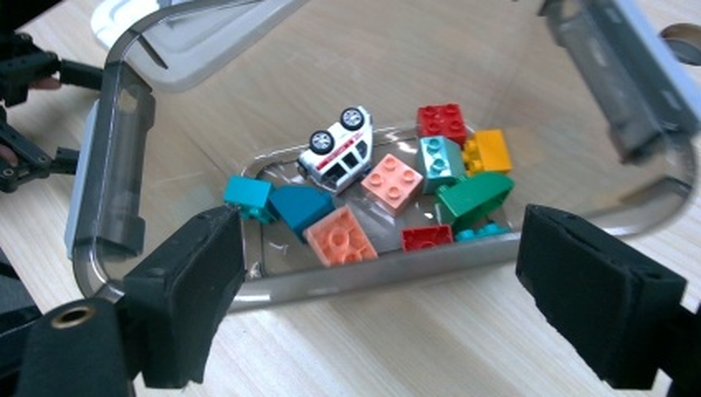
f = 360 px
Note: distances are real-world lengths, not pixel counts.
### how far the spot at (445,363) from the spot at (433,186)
The distance from the spot at (445,363) to the spot at (433,186) is 4.5 in.

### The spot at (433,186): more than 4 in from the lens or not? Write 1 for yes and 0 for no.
1

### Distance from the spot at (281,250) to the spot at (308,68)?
Measured point to point, the spot at (308,68) and the spot at (281,250) are 5.1 in apart.

